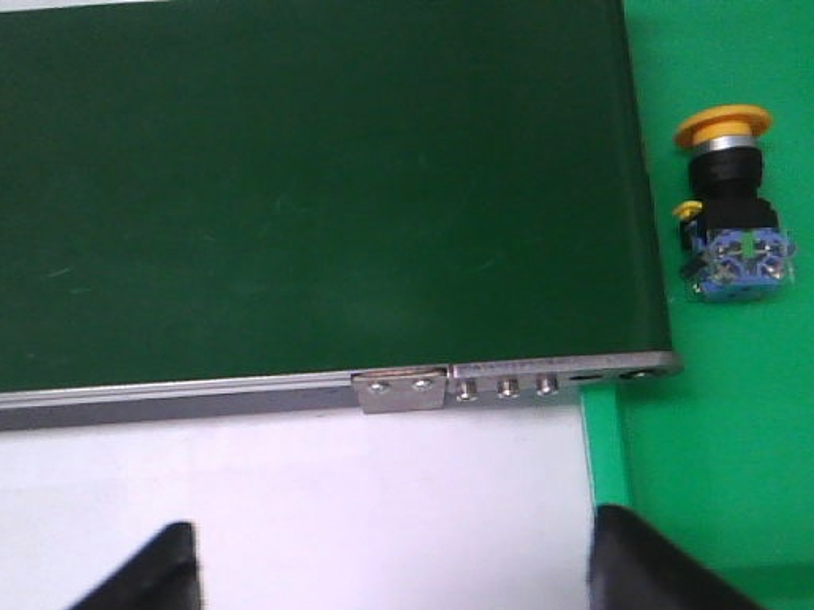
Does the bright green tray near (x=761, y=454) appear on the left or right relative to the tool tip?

right

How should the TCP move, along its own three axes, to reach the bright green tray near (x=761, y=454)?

0.149 m right; 0.078 m down; 0.192 m forward

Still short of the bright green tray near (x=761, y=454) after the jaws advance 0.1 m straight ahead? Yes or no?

yes

